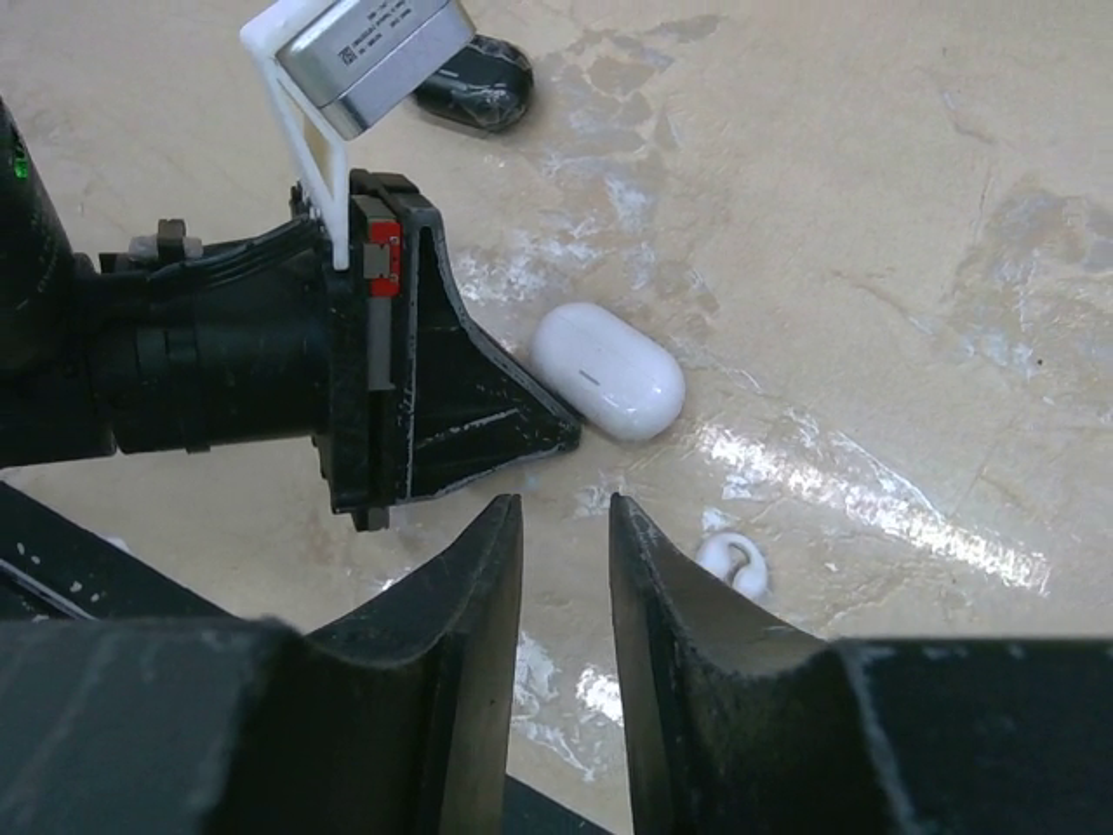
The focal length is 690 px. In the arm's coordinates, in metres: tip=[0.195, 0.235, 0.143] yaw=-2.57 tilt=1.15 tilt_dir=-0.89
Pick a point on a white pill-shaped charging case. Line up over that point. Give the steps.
White pill-shaped charging case: at (600, 364)
Where the gripper would land: (640, 555)
Gap right in the image ≈ -0.009 m
Gap up in the image ≈ 0.070 m
Image right, in the arm's axes = (cos(yaw), sin(yaw)) = (cos(-2.57), sin(-2.57)) = (-0.841, -0.541)
Image up, in the arm's axes = (-sin(yaw), cos(yaw)) = (0.541, -0.841)
Move = gap right × image right + gap up × image up = -0.009 × (-0.841, -0.541) + 0.070 × (0.541, -0.841) = (0.045, -0.054) m
New position = tip + move = (0.195, 0.235) + (0.045, -0.054) = (0.240, 0.181) m
Distance to move = √(0.045² + (-0.054)²) = 0.070 m
Lined up already (within 0.02 m)? 0.070 ≥ 0.02, so no
